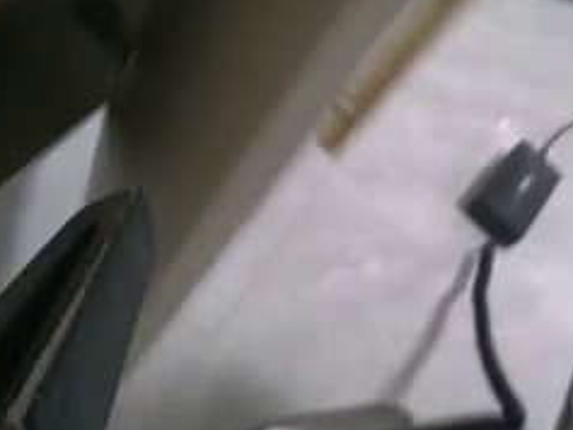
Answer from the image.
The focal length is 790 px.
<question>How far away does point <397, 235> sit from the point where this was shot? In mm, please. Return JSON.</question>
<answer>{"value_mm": 1071}</answer>
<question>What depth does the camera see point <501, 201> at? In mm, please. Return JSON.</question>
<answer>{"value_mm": 1151}</answer>
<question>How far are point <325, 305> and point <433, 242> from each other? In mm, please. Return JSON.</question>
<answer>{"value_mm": 221}</answer>
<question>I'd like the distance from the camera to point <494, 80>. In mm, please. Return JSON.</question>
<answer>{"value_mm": 1351}</answer>
